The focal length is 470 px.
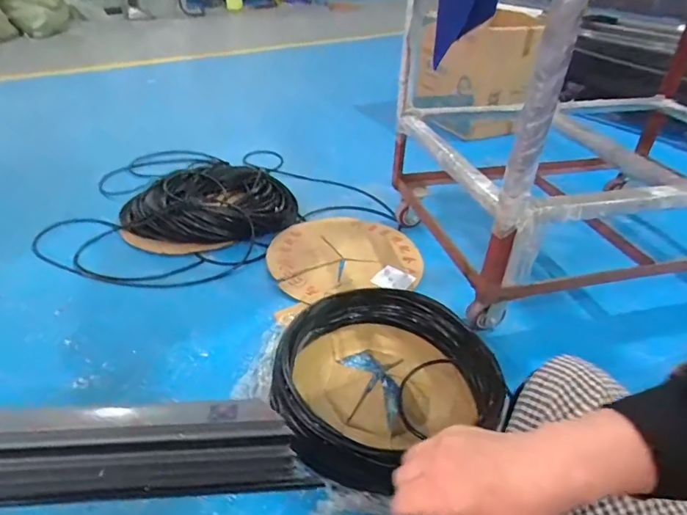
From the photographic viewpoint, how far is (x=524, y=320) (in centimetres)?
123.1

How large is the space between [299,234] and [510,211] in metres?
0.758

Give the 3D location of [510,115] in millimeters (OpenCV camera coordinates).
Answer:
(547, -465, 1549)

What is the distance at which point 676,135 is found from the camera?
2.138m

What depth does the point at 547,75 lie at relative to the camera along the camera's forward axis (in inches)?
31.28

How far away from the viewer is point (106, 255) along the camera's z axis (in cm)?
140.9

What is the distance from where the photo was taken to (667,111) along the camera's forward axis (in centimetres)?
172.2

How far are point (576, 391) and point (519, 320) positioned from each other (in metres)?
0.713

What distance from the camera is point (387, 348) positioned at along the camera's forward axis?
1162 millimetres

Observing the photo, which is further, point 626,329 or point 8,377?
point 626,329

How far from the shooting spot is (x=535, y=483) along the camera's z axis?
30.1 centimetres

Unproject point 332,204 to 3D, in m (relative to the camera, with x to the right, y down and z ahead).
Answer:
(-0.039, -0.194, 1.722)

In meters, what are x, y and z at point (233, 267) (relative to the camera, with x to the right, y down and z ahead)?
(-0.334, 0.030, 1.428)

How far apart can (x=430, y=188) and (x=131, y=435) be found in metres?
1.289

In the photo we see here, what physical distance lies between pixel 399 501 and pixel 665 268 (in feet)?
3.938

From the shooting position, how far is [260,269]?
1.403 meters

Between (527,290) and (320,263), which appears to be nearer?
(527,290)

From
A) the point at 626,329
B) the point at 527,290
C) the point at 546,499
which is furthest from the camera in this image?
the point at 626,329

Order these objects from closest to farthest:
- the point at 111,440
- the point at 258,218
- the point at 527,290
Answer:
the point at 111,440 → the point at 527,290 → the point at 258,218

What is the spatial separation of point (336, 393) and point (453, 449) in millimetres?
730

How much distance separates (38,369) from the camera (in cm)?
107.5

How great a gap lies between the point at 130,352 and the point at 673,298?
4.862 feet
